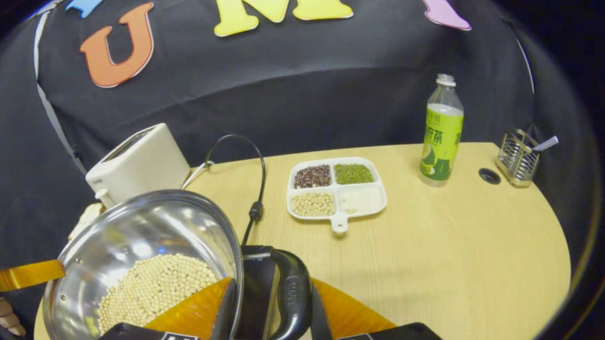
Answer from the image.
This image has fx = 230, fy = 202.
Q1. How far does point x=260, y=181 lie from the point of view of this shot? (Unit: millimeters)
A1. About 439 millimeters.

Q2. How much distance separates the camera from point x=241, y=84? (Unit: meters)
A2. About 0.520 meters.

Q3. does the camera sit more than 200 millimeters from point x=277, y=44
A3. Yes.

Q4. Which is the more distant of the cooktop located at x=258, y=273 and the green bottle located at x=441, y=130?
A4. The green bottle.

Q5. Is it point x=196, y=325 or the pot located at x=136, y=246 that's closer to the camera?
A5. Point x=196, y=325.

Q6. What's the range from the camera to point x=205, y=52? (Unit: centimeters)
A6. About 45.7 centimeters.

